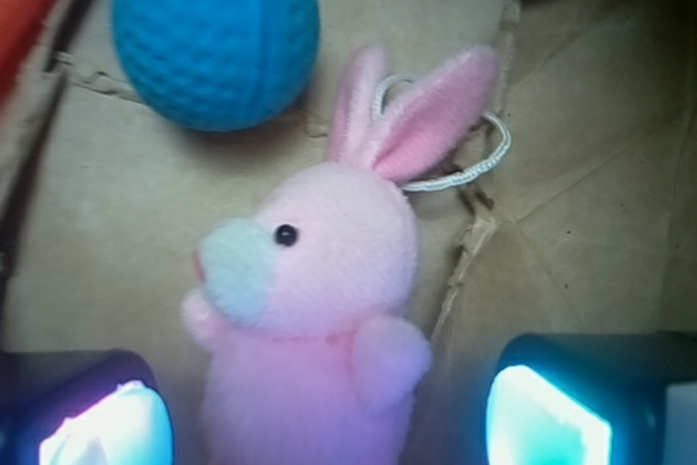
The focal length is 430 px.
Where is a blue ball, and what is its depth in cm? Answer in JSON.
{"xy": [215, 3], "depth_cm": 7.0}
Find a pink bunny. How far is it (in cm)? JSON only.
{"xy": [319, 362], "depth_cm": 7.0}
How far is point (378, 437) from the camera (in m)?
0.07
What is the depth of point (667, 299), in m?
0.09
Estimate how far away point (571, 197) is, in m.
0.10
